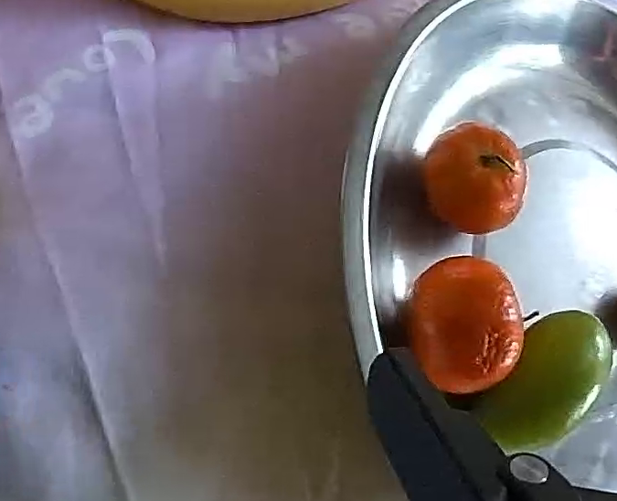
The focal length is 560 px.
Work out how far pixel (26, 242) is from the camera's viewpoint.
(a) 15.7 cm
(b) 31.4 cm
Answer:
a
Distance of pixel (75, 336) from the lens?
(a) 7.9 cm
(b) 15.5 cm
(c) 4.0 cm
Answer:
b
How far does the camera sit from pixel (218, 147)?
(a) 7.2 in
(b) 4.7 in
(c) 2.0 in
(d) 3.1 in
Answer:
a
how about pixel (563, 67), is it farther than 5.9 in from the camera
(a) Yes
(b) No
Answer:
a
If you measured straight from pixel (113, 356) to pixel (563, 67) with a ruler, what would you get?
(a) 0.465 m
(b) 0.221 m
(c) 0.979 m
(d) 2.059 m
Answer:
b
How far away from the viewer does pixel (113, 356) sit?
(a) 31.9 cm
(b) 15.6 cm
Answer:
b
